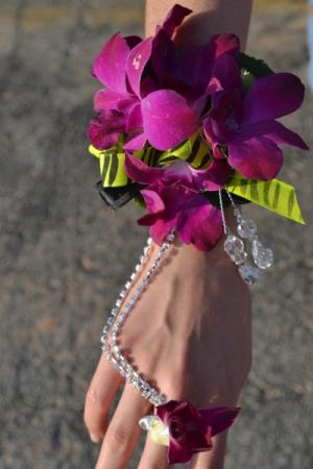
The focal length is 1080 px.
**How far away from the viewer does the rhinestone strand at (122, 316) sit? Report lengths in cm.**
60.3

**Find the distance between the small purple flower on ring at (187, 427) and the camera. Report lengths in cm.**
55.6

**Give me the range from the camera to the green ribbon at (199, 159). Report lengths in cm.**
57.0

**Find the distance between the dark purple orchid at (255, 124) and the camera. Report lengths in cm.**
56.3

